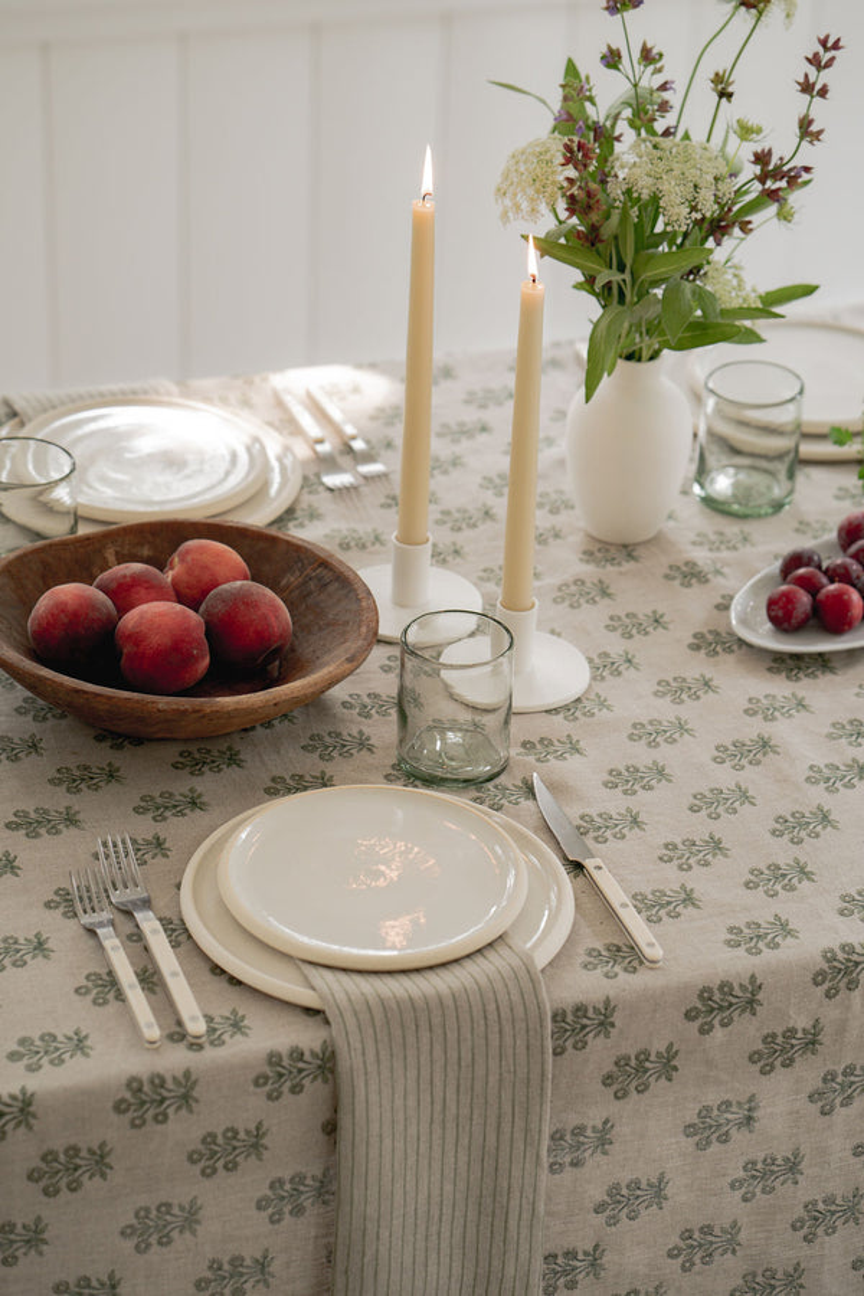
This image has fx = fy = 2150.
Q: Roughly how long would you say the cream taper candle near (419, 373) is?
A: 0.31 m
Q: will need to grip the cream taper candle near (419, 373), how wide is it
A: 0.02 m
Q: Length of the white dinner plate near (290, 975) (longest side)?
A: 0.25 m
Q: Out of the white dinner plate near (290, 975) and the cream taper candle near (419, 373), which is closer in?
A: the white dinner plate
